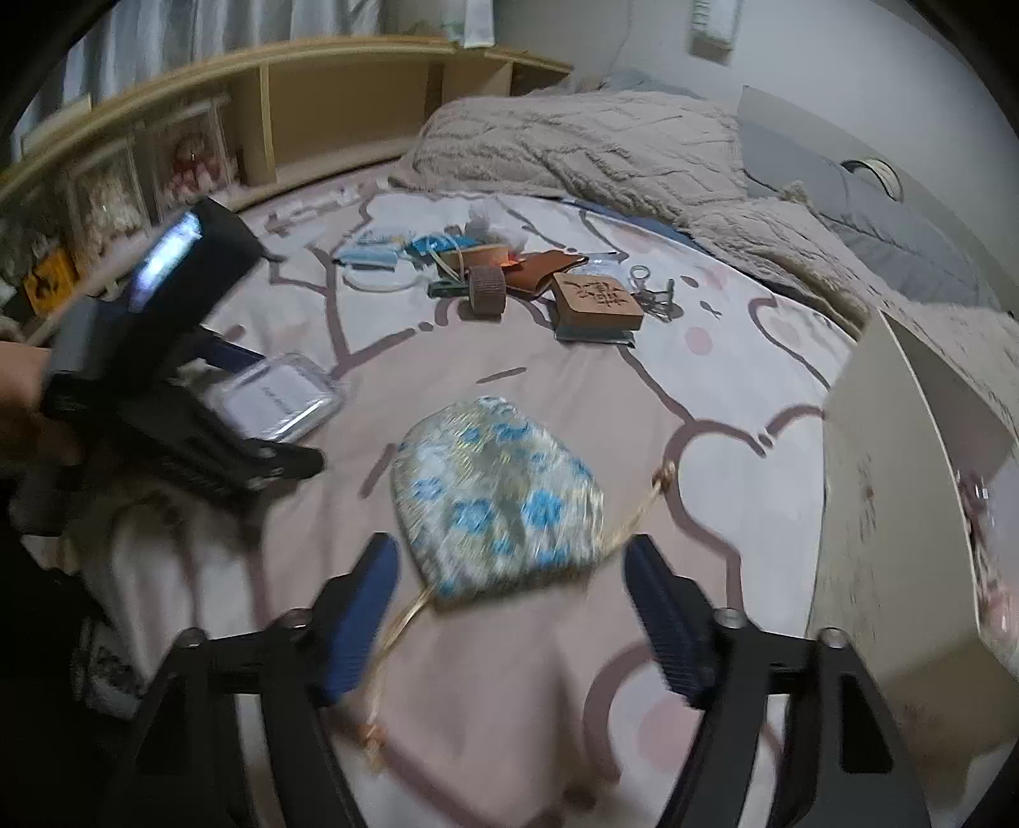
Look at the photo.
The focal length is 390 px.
Prompt: From this photo, how wide is the blue-flowered brocade pouch near x=497, y=510?
Response: Maybe 94 millimetres.

Prompt: Depth reading at the bedsheet near x=532, y=708?
Response: The depth is 130 millimetres.

Prompt: So how far away from us is the blue-flowered brocade pouch near x=497, y=510 in this picture?
Response: About 173 millimetres.

Prompt: Straight-line distance, the blue-flowered brocade pouch near x=497, y=510 to the bedsheet near x=532, y=708?
Response: Close to 88 millimetres.

